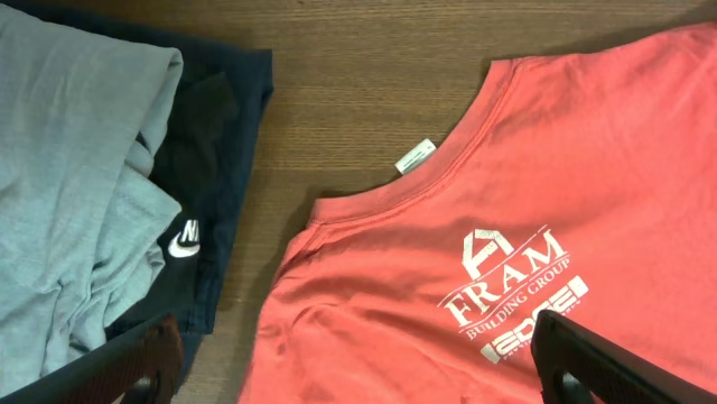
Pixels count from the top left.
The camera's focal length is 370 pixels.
Where should a highlight box go to cover the small white swoosh located at (180,251), right or left?
Answer:
left
Pushed sideways the short way to the frame's border, which border does the small white swoosh located at (180,251) hit, left or right?
Answer:
left
Which half of the picture (right or left) would you mask so that the part of the grey garment located at (87,84) stays visible?
Answer:
right
